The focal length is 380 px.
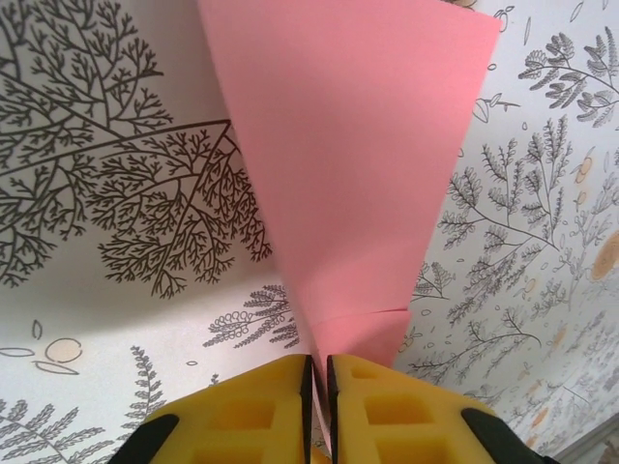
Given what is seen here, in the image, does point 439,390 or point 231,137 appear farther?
point 231,137

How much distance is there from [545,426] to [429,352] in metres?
0.267

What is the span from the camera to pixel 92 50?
71mm

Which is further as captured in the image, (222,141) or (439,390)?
(222,141)

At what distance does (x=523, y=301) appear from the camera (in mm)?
216

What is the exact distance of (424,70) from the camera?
0.112 metres

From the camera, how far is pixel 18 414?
90 mm

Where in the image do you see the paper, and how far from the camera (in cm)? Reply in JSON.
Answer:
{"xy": [358, 145], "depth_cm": 10.9}

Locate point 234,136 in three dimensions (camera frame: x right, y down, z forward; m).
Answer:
(-0.019, -0.023, 0.091)

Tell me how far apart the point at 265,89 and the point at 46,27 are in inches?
1.68

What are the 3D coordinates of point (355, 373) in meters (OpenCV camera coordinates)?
(0.009, 0.030, 0.079)

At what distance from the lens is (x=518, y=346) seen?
239 mm

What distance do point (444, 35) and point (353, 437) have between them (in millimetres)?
110

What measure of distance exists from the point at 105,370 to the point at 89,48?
7.7cm

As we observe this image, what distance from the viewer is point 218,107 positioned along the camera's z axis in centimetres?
8.7

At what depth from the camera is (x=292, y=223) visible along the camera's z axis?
0.107 meters

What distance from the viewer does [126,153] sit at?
81 millimetres

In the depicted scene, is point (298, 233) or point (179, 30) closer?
point (179, 30)
